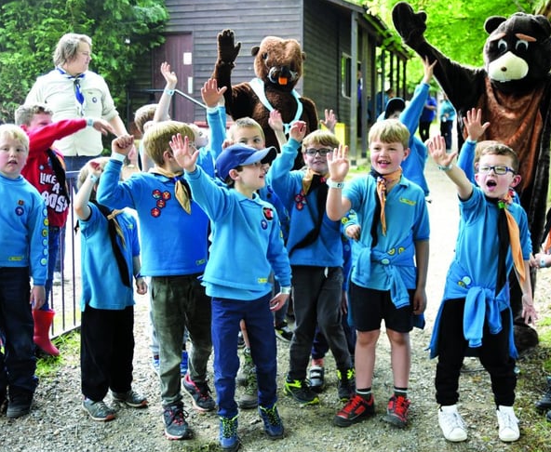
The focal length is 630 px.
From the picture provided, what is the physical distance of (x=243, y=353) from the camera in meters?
4.27

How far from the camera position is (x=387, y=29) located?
1745 cm

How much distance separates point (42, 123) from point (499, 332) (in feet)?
9.97

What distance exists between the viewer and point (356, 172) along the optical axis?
1383cm

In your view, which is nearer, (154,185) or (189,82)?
(154,185)

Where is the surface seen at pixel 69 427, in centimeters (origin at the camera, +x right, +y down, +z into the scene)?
(-111, 108, 339)

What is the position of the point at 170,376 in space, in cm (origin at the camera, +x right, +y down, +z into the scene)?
(-54, 78, 328)

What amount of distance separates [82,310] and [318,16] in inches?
591

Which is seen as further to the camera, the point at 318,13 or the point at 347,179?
the point at 318,13

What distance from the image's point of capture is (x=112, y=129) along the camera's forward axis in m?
4.04

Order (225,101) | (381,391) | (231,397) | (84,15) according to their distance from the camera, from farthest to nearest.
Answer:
(84,15), (225,101), (381,391), (231,397)

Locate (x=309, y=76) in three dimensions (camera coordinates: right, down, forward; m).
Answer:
(0.87, -3.85, 16.31)

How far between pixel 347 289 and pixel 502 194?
967mm

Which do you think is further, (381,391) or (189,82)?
(189,82)

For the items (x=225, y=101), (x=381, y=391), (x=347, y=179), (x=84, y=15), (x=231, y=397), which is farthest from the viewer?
(x=84, y=15)

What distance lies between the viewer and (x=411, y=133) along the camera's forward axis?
448 cm

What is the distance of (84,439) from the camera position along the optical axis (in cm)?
326

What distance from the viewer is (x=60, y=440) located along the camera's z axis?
325 cm

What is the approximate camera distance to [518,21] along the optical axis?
13.8 ft

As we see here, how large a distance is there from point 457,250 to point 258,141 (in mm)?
1301

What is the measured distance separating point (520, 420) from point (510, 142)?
1782 mm

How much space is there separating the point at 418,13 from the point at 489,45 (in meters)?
0.53

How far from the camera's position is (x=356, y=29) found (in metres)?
15.8
